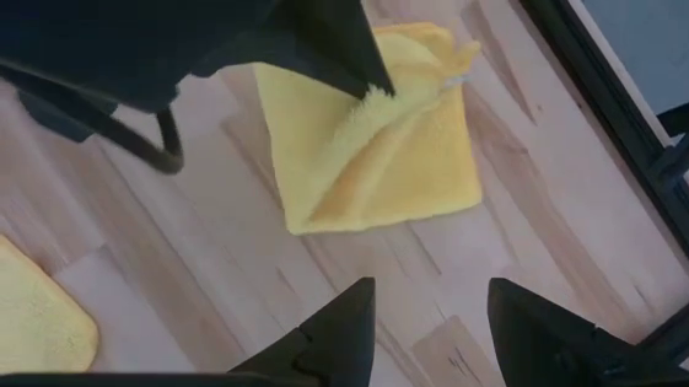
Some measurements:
Question: How should the TCP move, along its own three axes, to reach the yellow towel at x=47, y=327?
Answer: left by 24.8 centimetres / down by 10.5 centimetres / forward by 13.1 centimetres

